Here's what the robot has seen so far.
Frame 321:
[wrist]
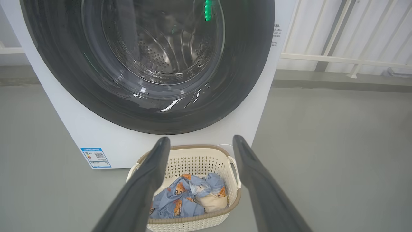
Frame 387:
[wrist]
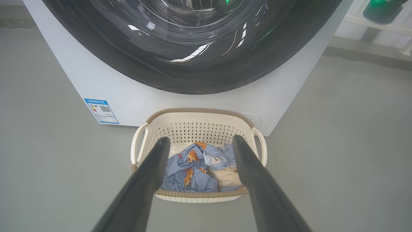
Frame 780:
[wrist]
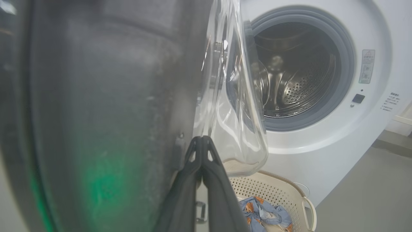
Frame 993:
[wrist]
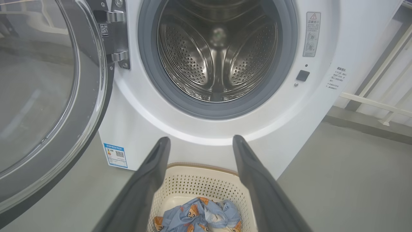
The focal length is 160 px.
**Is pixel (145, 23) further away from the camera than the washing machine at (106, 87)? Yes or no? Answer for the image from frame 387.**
No

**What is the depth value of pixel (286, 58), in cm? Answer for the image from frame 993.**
About 32.4 centimeters

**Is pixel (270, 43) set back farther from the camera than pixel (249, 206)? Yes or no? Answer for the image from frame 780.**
No

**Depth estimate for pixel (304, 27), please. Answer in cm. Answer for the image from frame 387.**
About 24.3 centimeters

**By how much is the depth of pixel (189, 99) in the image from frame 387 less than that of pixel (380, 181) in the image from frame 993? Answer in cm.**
34.3 centimeters

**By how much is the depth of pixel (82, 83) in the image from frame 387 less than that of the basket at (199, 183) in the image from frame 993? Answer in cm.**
13.0 centimeters

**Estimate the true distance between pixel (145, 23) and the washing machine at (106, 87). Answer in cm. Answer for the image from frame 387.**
About 19.4 centimeters

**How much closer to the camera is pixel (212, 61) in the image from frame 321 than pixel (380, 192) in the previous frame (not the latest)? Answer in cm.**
31.7 centimeters

